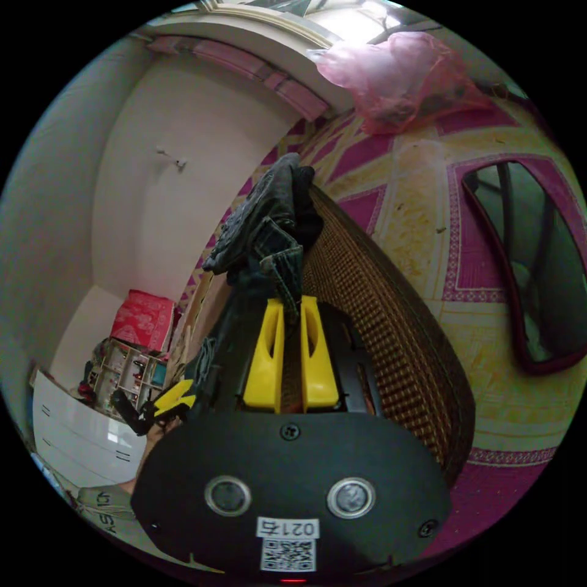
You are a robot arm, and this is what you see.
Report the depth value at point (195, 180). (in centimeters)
Roughly 175.0cm.
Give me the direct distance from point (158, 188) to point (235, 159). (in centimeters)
Roughly 119.9cm.
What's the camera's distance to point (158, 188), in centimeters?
Roughly 167.8cm.
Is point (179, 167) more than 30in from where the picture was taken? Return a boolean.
True
